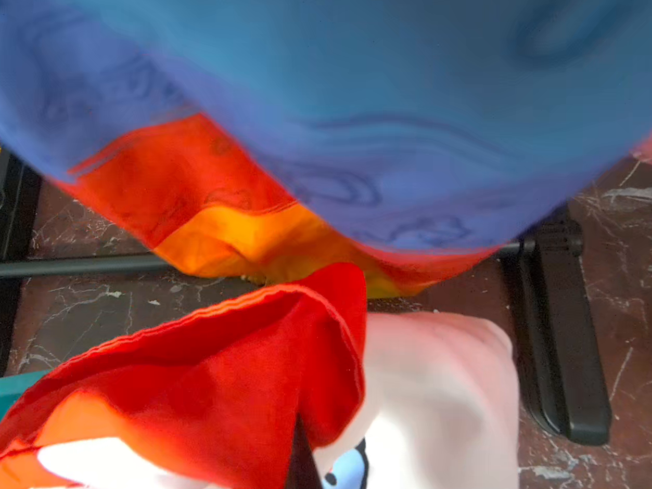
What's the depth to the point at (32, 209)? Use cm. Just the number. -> 39.6
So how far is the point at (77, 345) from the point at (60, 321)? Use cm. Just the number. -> 3.8
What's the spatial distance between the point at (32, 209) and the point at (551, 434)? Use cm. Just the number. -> 56.3
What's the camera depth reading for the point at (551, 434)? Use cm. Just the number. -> 26.8
